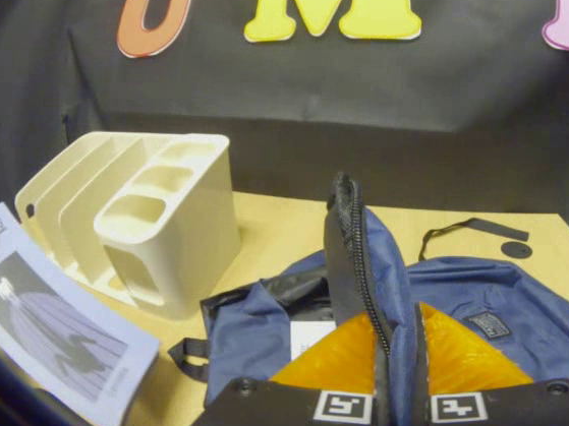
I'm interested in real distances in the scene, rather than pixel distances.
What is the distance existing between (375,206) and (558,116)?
0.405 m

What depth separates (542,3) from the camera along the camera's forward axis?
312 mm

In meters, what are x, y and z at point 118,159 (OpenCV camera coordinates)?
(-0.249, -0.077, 0.436)

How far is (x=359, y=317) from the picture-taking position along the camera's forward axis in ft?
0.429

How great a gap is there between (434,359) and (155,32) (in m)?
0.904

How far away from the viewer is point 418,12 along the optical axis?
43.6 cm

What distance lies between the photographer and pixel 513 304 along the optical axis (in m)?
0.287

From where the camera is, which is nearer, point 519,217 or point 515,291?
point 515,291

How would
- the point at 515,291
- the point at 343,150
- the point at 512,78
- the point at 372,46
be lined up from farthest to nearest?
1. the point at 343,150
2. the point at 372,46
3. the point at 512,78
4. the point at 515,291

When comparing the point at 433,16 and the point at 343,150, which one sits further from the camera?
the point at 343,150

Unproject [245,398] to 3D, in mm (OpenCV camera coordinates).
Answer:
(-15, 55, 75)

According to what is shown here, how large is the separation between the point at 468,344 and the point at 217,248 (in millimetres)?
380

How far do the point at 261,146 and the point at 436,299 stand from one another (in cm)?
49.0

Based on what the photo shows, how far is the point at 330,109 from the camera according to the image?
582mm

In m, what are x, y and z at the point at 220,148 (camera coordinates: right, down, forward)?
(-0.089, -0.093, 0.437)

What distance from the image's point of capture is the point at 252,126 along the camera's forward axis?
2.196ft

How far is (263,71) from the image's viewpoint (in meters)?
0.616

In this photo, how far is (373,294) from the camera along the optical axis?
131mm

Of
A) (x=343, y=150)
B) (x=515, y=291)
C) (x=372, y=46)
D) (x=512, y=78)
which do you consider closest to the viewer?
(x=515, y=291)

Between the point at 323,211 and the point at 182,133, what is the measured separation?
1.334 ft

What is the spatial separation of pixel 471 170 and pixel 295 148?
342mm

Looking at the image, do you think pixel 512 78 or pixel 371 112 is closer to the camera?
pixel 512 78

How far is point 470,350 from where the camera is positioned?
0.091 metres
